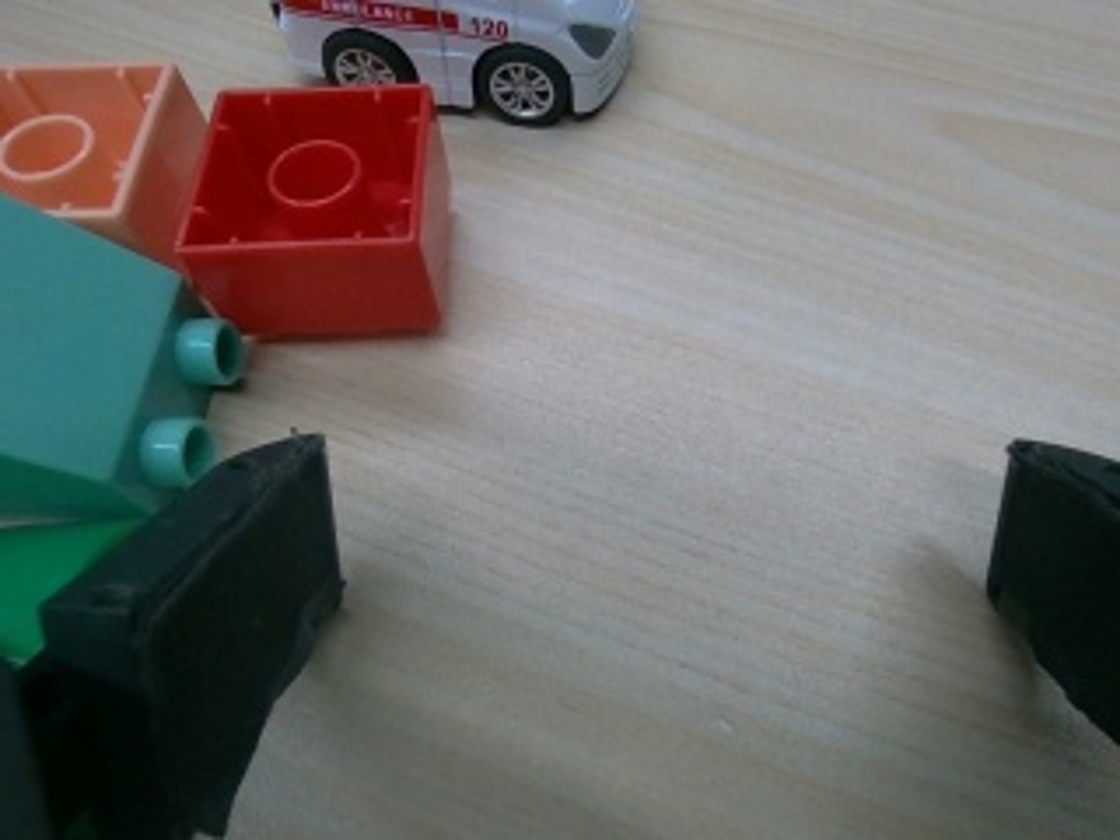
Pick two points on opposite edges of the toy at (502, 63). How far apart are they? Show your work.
Real size ≈ 6.2 cm
Endpoints: (292, 63), (628, 63)
Size in pixels = 628 − 292 = 336 px
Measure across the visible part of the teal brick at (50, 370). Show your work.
Real size ≈ 3.7 cm
Endpoints: (50, 218), (50, 516)
Size in pixels = 516 − 218 = 298 px
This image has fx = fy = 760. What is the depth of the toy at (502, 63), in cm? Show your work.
Depth = focal length × real size / size in pixels = 760 × 6.2 / 336 = 14.0 cm
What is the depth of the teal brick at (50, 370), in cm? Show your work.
Depth = focal length × real size / size in pixels = 760 × 3.7 / 298 = 9.4 cm
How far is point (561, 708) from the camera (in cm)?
9.3
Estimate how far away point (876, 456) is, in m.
0.110
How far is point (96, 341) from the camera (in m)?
0.094
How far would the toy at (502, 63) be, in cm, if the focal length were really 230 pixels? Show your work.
Depth = focal length × real size / size in pixels = 230 × 6.2 / 336 = 4.2 cm
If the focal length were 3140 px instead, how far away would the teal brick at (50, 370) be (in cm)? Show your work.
Depth = focal length × real size / size in pixels = 3140 × 3.7 / 298 = 39.0 cm
